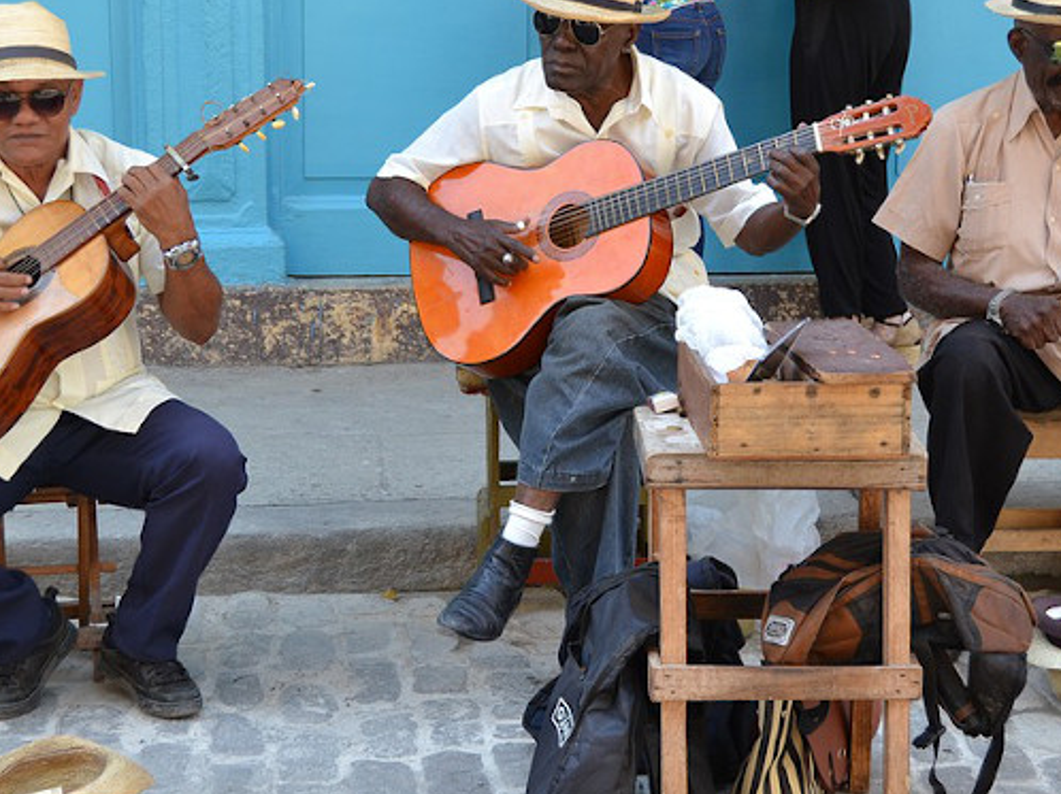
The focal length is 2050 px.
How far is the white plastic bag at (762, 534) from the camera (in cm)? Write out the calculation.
Opposite edges: (687, 540), (821, 540)
Physical span ≈ 30.7 cm
Apparent span = 821 − 687 = 134 px
Depth = focal length × physical span ÷ apparent span = 2050 × 30.7 ÷ 134 = 469.7 cm
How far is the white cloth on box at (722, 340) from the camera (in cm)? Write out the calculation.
Opposite edges: (685, 290), (755, 364)
Physical span ≈ 18.3 cm
Apparent span = √((755 − 685)² + (364 − 290)²) = 102 px
Depth = focal length × physical span ÷ apparent span = 2050 × 18.3 ÷ 102 = 367.8 cm
